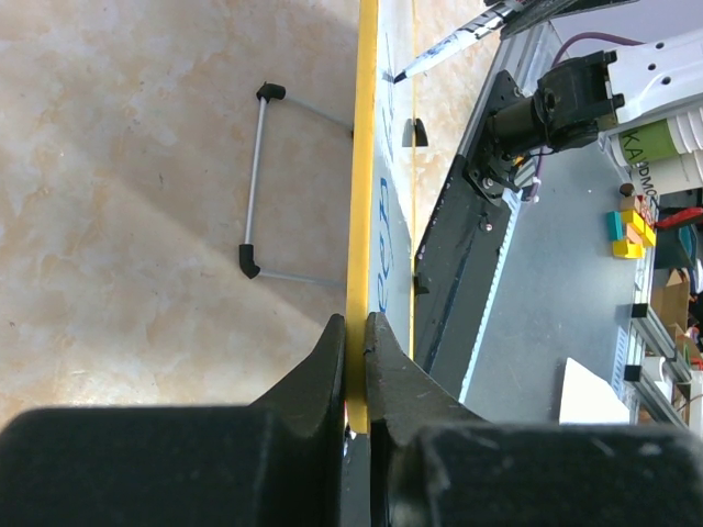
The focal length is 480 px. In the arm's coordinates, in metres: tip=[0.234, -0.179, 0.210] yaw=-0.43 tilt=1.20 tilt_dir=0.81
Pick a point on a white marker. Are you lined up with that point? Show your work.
White marker: at (491, 21)
Spot straight below the gripper: (158, 344)
Offset right in the picture ≈ 0.082 m
Offset up in the picture ≈ 0.151 m
Picture right, in the arm's axes = (cos(yaw), sin(yaw)) = (cos(-0.43), sin(-0.43)) = (0.909, -0.417)
Picture up, in the arm's axes = (-sin(yaw), cos(yaw)) = (0.417, 0.909)
Move = offset right × picture right + offset up × picture up = 0.082 × (0.909, -0.417) + 0.151 × (0.417, 0.909) = (0.138, 0.103) m
New position = tip + move = (0.234, -0.179) + (0.138, 0.103) = (0.372, -0.076) m
Distance to move = √(0.138² + 0.103²) = 0.172 m
Lined up (within 0.02 m)? 0.172 ≥ 0.02, so no
